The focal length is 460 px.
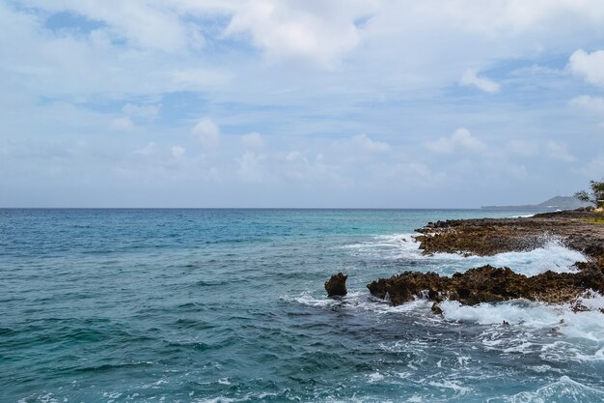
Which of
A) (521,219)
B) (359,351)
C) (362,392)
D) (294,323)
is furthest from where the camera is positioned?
(521,219)

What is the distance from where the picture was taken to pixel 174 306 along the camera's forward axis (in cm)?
1917

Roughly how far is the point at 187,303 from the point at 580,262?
1877cm

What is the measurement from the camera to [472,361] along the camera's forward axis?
11992 millimetres

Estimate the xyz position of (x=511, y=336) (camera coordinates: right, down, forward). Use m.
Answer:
(6.33, 4.08, 14.02)

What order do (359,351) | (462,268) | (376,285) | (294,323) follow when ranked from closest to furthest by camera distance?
(359,351)
(294,323)
(376,285)
(462,268)

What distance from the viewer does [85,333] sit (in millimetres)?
15172

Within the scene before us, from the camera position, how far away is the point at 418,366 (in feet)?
38.8

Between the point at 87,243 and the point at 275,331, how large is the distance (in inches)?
1566

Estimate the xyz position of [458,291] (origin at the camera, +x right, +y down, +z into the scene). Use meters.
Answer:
(6.10, 3.49, 18.08)

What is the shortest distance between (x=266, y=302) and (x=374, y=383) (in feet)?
31.3

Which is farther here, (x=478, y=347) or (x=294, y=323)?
(x=294, y=323)

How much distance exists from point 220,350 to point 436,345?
247 inches

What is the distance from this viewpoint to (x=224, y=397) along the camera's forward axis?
10258mm

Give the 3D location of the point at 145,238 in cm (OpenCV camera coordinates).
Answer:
(-1910, 447, 5656)

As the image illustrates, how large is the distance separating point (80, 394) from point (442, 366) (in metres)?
8.67

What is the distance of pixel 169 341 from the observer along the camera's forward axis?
14.4 m

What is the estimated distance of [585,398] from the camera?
9656 mm

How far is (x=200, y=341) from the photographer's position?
1435cm

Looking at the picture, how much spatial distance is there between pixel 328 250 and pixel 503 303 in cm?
2486

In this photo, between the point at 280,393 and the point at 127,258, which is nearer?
the point at 280,393

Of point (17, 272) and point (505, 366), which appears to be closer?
point (505, 366)

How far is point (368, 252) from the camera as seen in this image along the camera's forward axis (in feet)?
128
